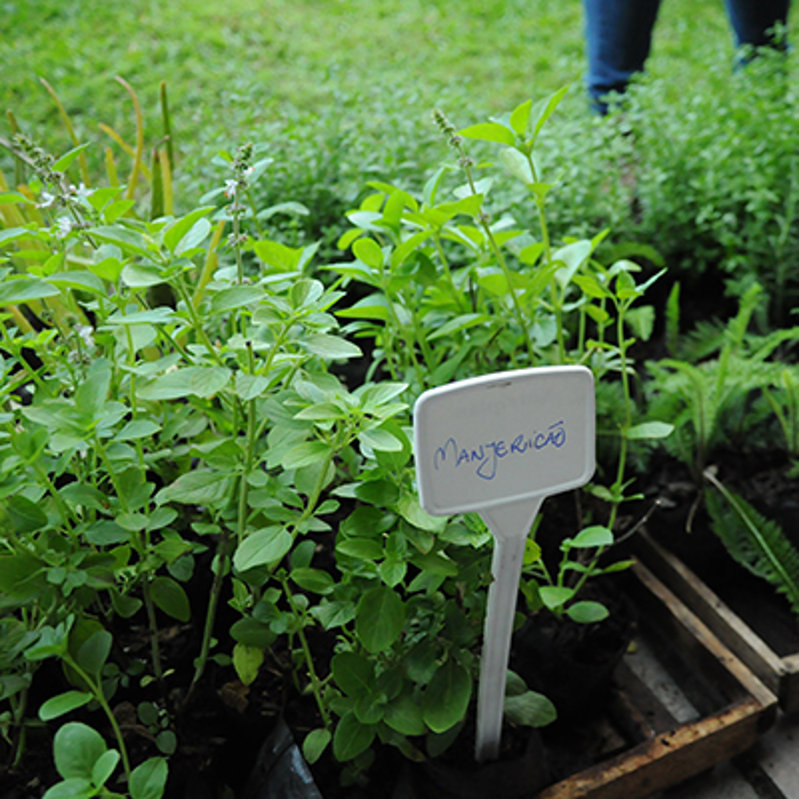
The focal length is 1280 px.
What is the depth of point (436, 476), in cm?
65.7
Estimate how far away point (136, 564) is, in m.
0.764
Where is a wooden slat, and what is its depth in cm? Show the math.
Location: (712, 612)
Edges: (636, 534), (782, 680)
Span in the image = √((782 - 636)² + (680 - 534)²) = 206 px
Actual span ≈ 15.7 cm
Distance = focal length × actual span / span in the image = 1280 × 15.7 / 206 = 97.6 cm
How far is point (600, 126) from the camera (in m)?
1.300
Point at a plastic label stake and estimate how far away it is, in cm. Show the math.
Location: (506, 482)
Edges: (478, 758), (514, 374)
Span in the image = √((514 - 478)² + (758 - 374)²) = 386 px
Actual span ≈ 20.3 cm
Distance = focal length × actual span / span in the image = 1280 × 20.3 / 386 = 67.3 cm
